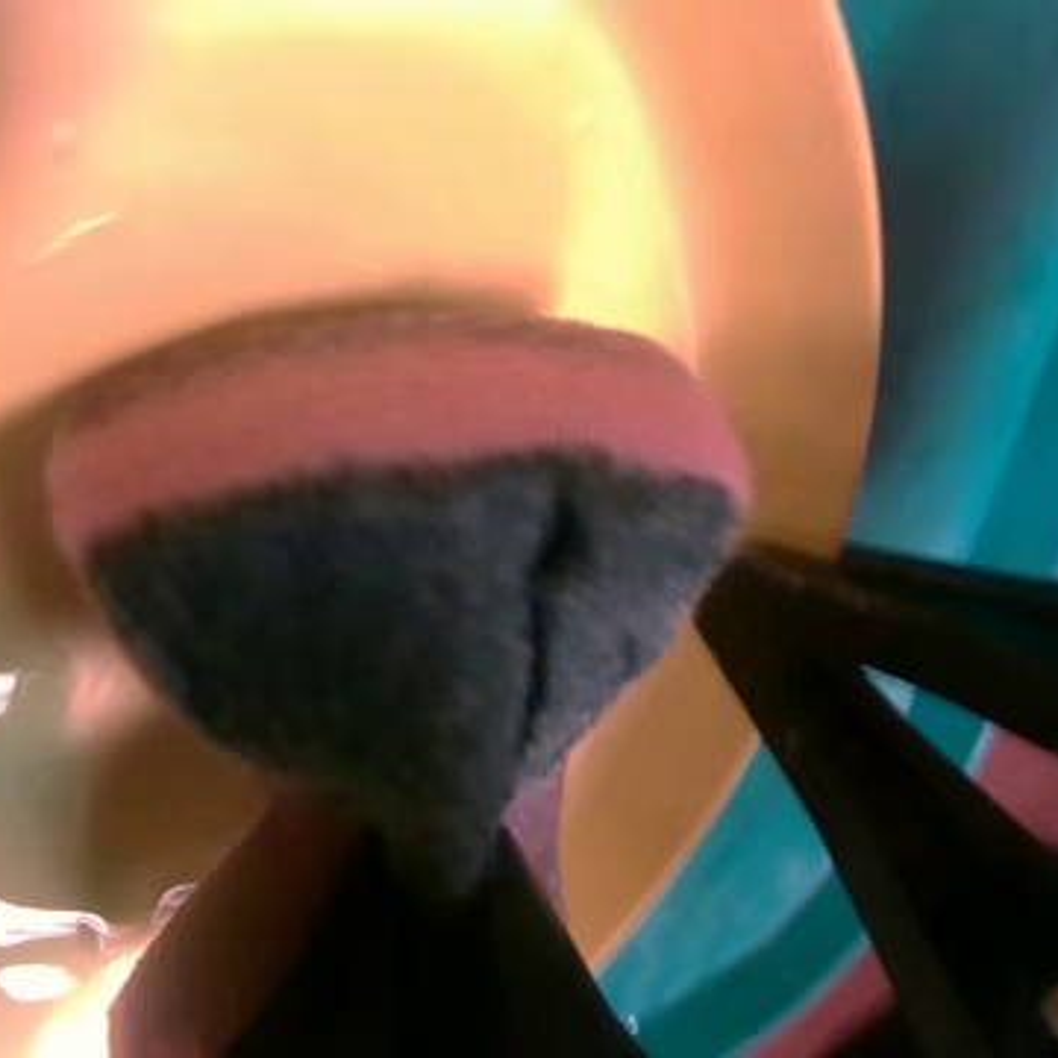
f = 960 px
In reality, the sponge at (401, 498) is 5.4cm wide.
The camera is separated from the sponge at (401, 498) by 8.6cm.
